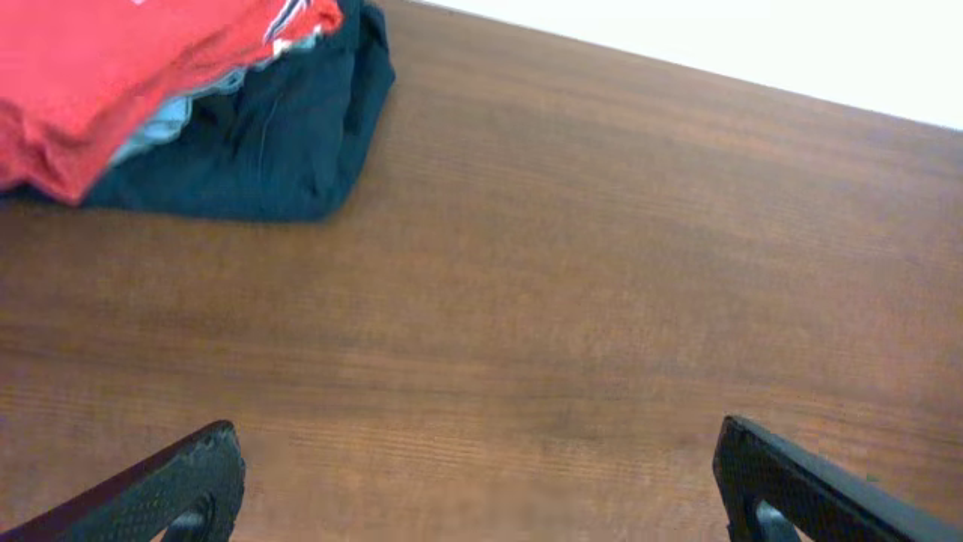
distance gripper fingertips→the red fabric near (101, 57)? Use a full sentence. The separation between the fingertips and the red fabric measures 20.8 centimetres.
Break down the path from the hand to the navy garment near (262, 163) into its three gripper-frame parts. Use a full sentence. The move that takes the tool tip to the navy garment, in its own frame, is 11.8 centimetres left, 1.0 centimetres up and 18.9 centimetres forward.
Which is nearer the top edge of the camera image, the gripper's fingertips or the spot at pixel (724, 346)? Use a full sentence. The spot at pixel (724, 346) is nearer the top of the camera image than the gripper's fingertips.
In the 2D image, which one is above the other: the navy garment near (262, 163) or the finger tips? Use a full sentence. The navy garment near (262, 163) appears above the finger tips in the 2D image.
